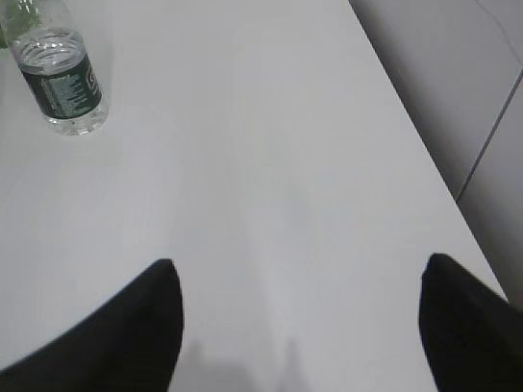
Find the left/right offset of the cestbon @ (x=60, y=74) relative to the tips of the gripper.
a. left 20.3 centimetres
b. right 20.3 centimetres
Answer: a. left 20.3 centimetres
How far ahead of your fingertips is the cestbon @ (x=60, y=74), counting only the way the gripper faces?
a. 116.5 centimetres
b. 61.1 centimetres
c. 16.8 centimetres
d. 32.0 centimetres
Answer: d. 32.0 centimetres
